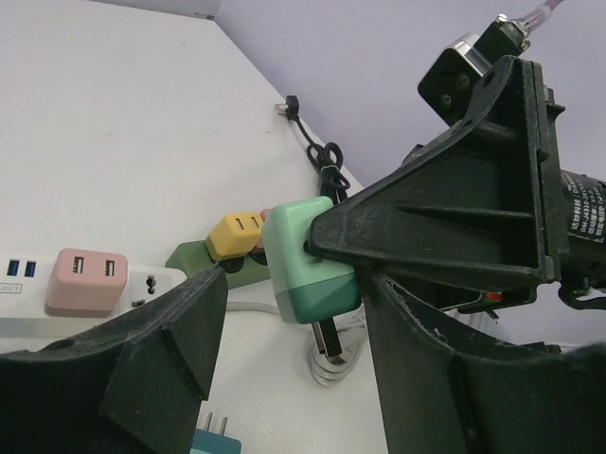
Q: Tell me if the spot at pixel (144, 46) is beyond 1 m from the camera.
A: Yes B: No
A: B: No
Q: I'd like to know how much farther the spot at pixel (431, 59) is than the white power strip seen at (142, 288) from where the camera is.
A: 0.16 m B: 0.30 m
A: B: 0.30 m
Q: At what distance from the camera does the spot at pixel (178, 289) appear?
A: 0.11 m B: 0.16 m
A: A: 0.11 m
Q: Give me the direct distance from the spot at pixel (435, 270) to the white power strip seen at (142, 288).
A: 0.12 m B: 0.06 m C: 0.24 m D: 0.03 m
A: C: 0.24 m
